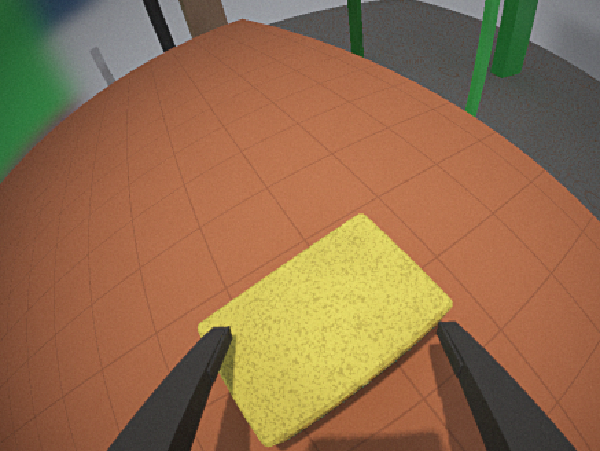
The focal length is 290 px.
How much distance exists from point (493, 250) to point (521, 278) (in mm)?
26

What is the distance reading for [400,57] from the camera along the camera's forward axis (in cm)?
230.7

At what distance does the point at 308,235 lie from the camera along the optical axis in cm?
18.7

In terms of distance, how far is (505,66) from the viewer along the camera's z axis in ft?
6.03

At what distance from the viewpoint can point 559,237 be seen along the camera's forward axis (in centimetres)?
14.6

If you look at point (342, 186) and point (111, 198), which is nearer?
point (342, 186)

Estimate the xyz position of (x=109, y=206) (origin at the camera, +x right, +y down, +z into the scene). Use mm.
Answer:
(-202, -24, 260)

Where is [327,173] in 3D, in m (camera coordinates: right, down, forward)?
(0.020, -0.039, 0.217)

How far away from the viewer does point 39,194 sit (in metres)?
0.35

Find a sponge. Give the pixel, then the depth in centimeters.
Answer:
(323, 327), 12.0 centimeters

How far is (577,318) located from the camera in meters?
0.11

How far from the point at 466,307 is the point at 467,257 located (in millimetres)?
33

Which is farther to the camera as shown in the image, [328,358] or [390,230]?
[390,230]

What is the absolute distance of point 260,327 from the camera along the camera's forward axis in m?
0.13

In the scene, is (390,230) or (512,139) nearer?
(390,230)

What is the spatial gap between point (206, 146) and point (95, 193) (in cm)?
15.4

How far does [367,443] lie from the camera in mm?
109

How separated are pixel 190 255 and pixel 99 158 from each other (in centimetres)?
27.2
